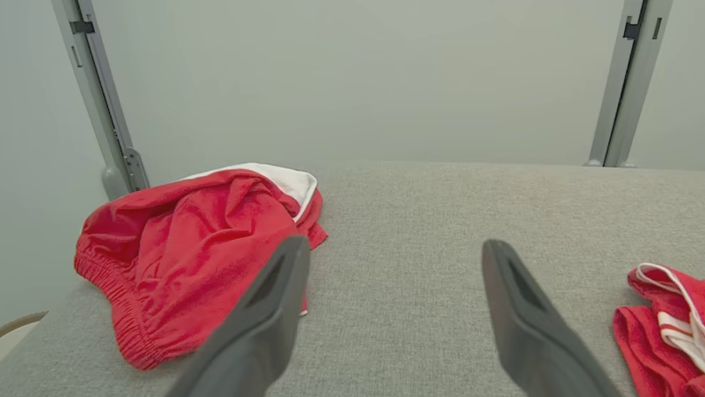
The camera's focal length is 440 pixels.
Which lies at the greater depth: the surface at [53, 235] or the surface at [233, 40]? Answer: surface at [233, 40]
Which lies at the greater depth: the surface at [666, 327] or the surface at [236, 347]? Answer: surface at [666, 327]
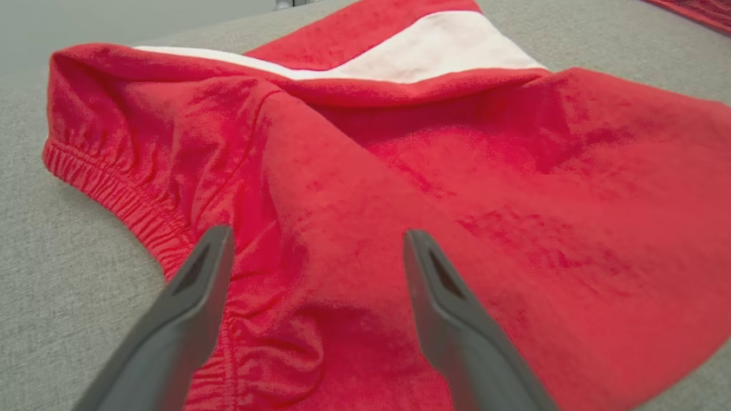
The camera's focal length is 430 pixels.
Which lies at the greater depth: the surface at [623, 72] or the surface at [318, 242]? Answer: surface at [623, 72]
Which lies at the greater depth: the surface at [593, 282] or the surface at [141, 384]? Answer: surface at [593, 282]
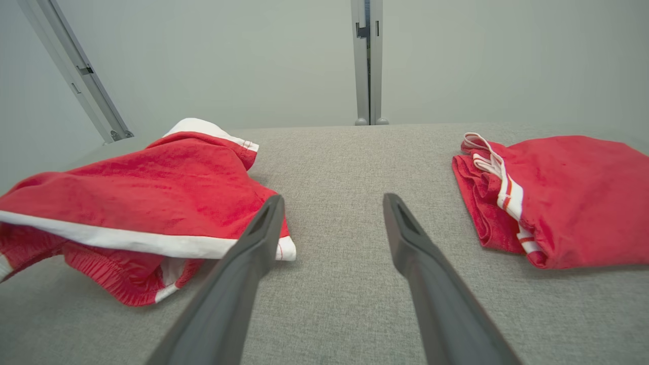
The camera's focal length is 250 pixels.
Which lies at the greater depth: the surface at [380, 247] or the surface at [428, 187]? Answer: surface at [428, 187]
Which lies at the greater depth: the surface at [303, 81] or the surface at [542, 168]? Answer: surface at [303, 81]
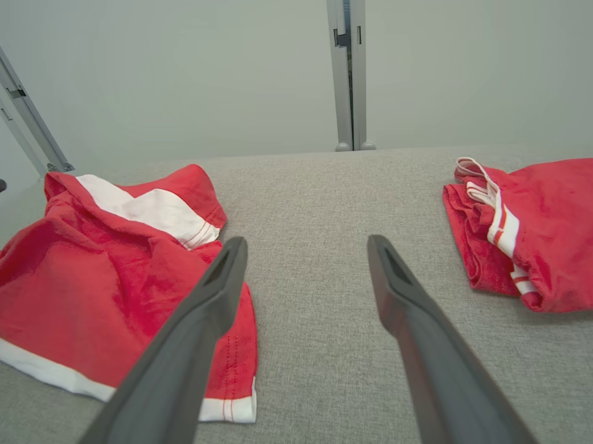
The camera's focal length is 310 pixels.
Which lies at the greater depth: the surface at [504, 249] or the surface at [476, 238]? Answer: surface at [476, 238]
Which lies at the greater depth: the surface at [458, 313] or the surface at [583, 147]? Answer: surface at [583, 147]
